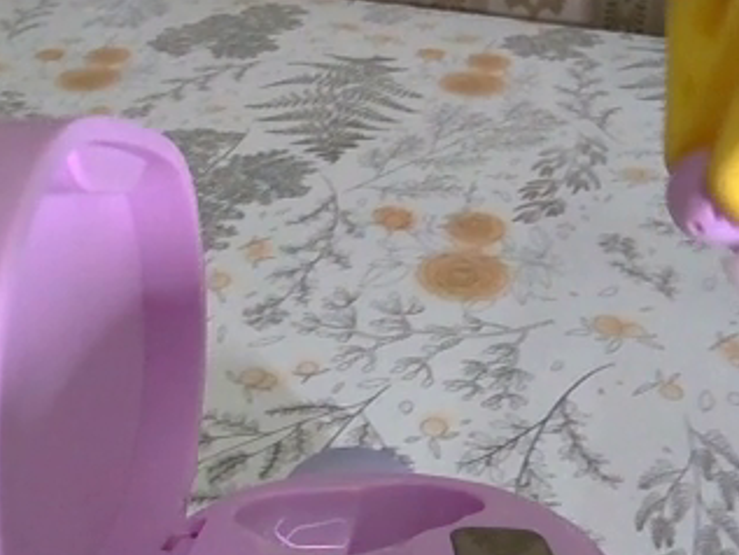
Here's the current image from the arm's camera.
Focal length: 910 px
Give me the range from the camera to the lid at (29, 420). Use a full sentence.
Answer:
The lid at (29, 420) appears at a camera distance of 2.8 inches.
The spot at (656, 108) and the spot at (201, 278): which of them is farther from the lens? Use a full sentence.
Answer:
Measured from the camera, the farther of the spot at (656, 108) and the spot at (201, 278) is the spot at (656, 108).
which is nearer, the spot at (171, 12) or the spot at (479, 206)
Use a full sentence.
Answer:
Of the spot at (171, 12) and the spot at (479, 206), the shallower in depth is the spot at (479, 206).
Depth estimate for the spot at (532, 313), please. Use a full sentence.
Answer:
The spot at (532, 313) has a depth from the camera of 14.4 inches.
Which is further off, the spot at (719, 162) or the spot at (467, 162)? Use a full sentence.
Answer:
Measured from the camera, the farther of the spot at (719, 162) and the spot at (467, 162) is the spot at (467, 162).
